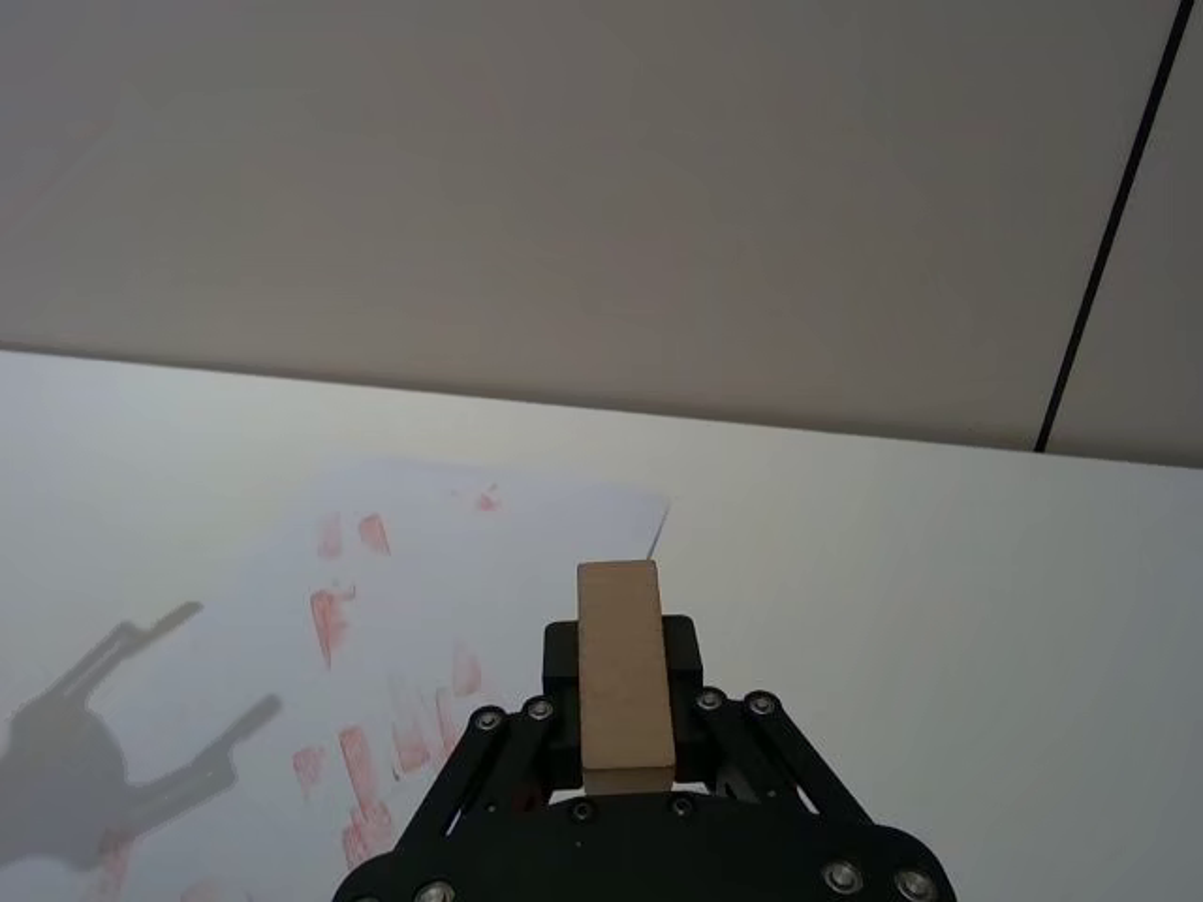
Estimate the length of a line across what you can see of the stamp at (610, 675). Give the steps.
Physical size ≈ 1.7 cm
Opposite edges: (580, 677), (667, 674)
Size in pixels = √((667 - 580)² + (677 - 674)²) = 87 px
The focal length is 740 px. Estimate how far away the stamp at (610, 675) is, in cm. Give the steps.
Depth = focal length × physical size / size in pixels = 740 × 1.7 / 87 = 14.5 cm
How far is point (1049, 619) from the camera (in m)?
0.313
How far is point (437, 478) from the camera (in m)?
0.406
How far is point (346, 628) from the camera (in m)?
0.339
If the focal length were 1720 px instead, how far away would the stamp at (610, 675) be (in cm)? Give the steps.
Depth = focal length × physical size / size in pixels = 1720 × 1.7 / 87 = 33.6 cm
